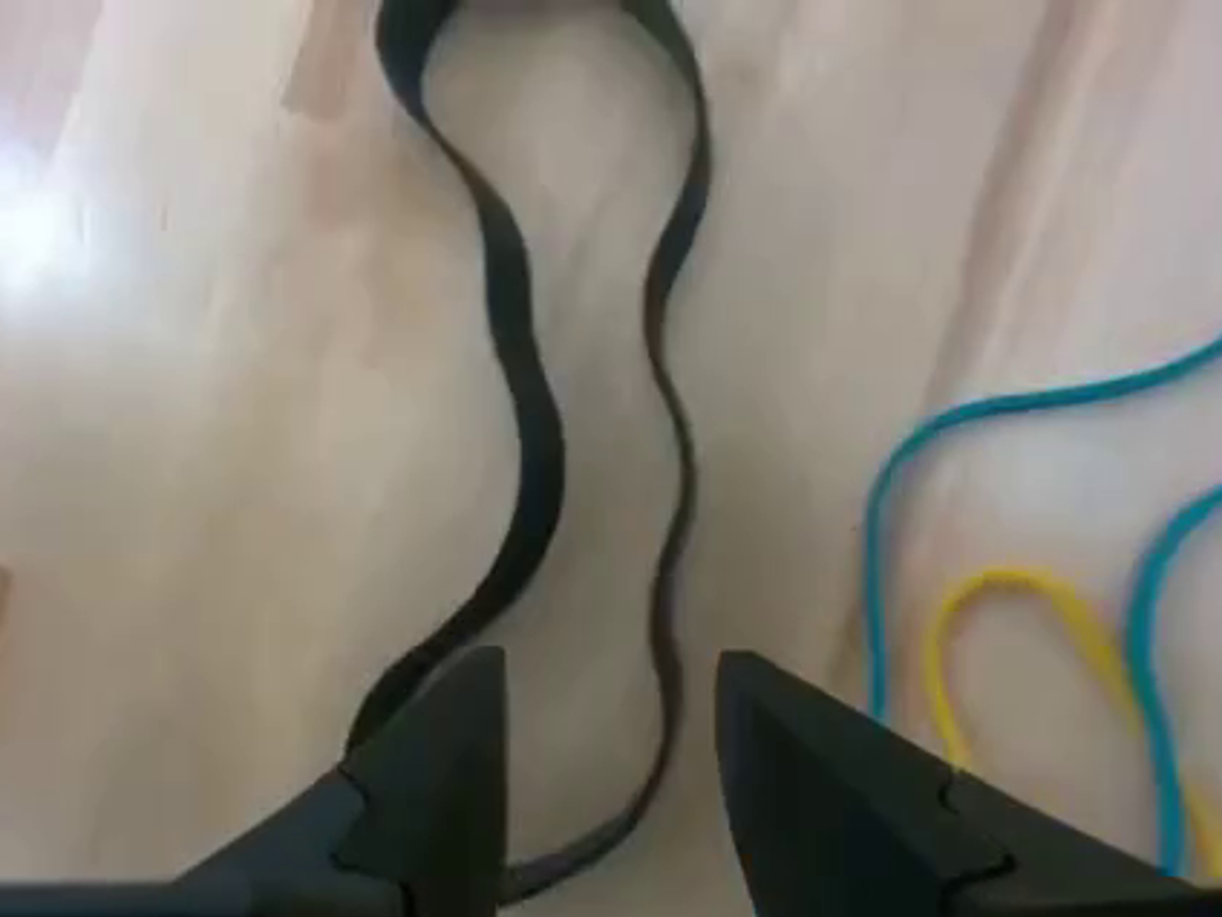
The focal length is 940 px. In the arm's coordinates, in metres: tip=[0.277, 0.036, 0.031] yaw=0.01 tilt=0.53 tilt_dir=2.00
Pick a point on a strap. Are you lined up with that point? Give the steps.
Strap: at (531, 529)
Where the gripper would land: (646, 681)
Gap right in the image ~ -0.017 m
Gap up in the image ~ 0.023 m
Image right, in the arm's axes = (cos(yaw), sin(yaw)) = (cos(0.01), sin(0.01)) = (1.000, 0.010)
Image up, in the arm's axes = (-sin(yaw), cos(yaw)) = (-0.010, 1.000)
Move = gap right * image right + gap up * image up = -0.017 * (1.000, 0.010) + 0.023 * (-0.010, 1.000) = (-0.017, 0.023) m
Target = tip + move = (0.277, 0.036) + (-0.017, 0.023) = (0.260, 0.059) m
Distance to move = sqrt((-0.017)**2 + 0.023**2) = 0.029 m
Lined up (within 0.02 m)? 0.029 >= 0.02, so no
